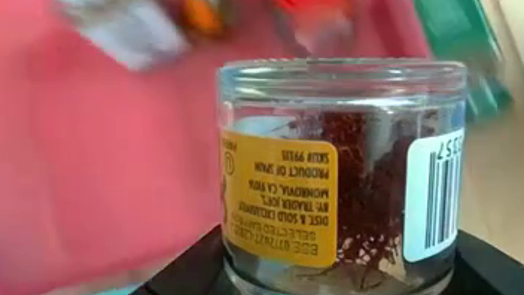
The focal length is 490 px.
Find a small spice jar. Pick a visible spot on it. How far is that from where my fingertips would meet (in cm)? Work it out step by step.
Where the fingertips would meet: at (339, 248), depth ~ 10.9 cm
Small spice jar: at (343, 128), depth ~ 6.8 cm
Forward = object depth - fingertip depth = 6.8 - 10.9 = -4.1 cm
Right of the fingertips ~ -0.3 cm
Down from the fingertips ~ -2.4 cm
Straight-line distance = sqrt(forward**2 + right**2 + down**2) = sqrt((-4.1)**2 + (-0.3)**2 + (-2.4)**2) = 4.8 cm
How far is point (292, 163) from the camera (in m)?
0.07
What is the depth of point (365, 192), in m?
0.07
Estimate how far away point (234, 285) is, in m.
0.09
